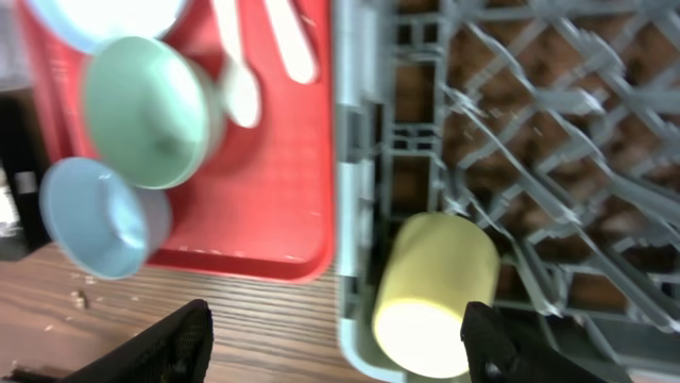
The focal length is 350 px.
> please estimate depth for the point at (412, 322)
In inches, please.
Approx. 7 in
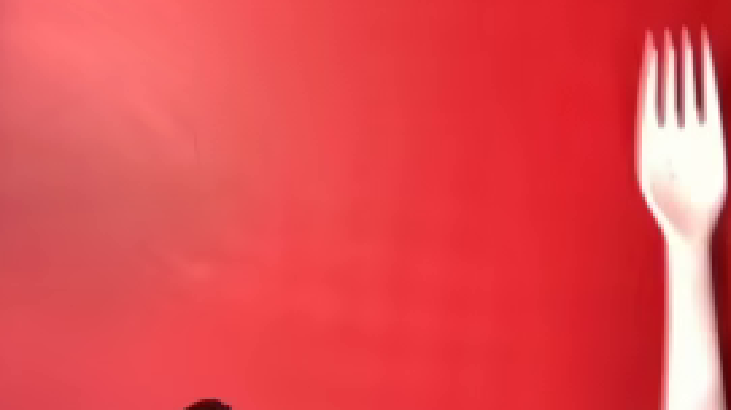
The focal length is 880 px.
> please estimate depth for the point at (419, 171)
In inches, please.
Approx. 11 in
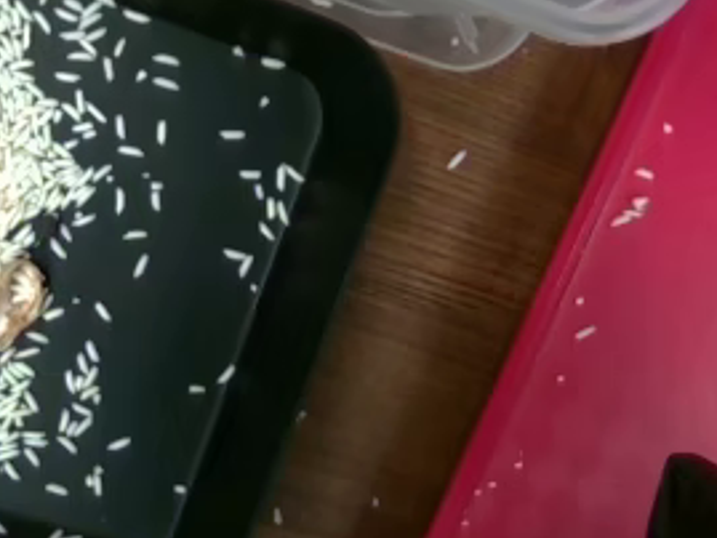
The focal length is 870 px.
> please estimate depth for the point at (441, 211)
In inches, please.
Approx. 10 in
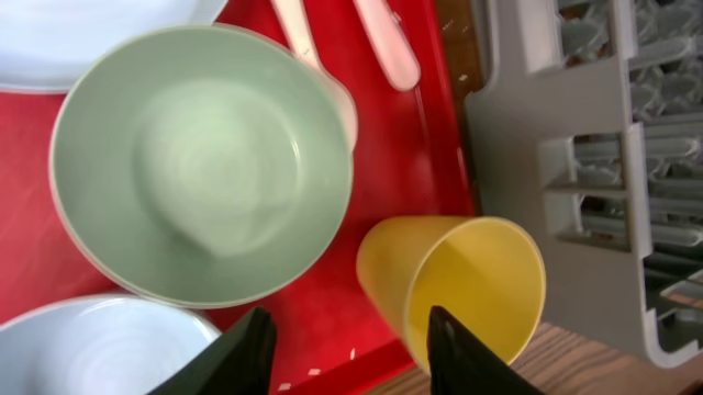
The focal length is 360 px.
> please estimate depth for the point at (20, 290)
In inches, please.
Approx. 7 in
